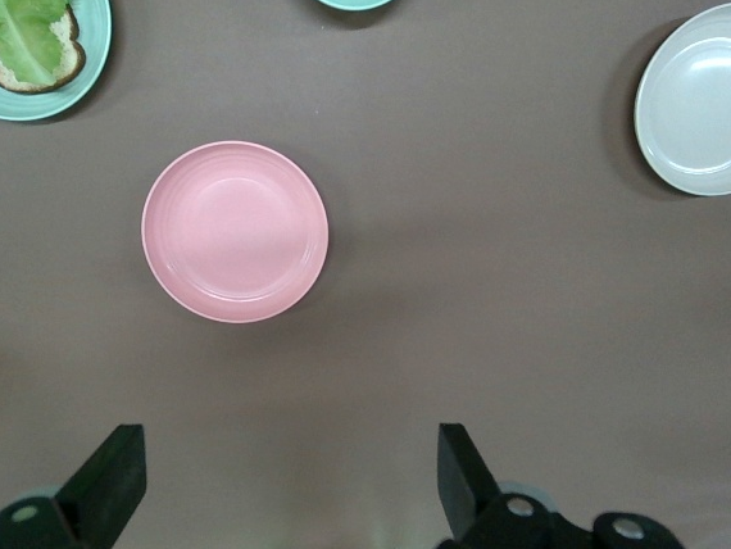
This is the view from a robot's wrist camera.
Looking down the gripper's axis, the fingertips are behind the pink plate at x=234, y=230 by three hundred ninety-four millimetres.
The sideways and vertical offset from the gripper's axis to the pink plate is ninety-one millimetres left and forty-six millimetres up.
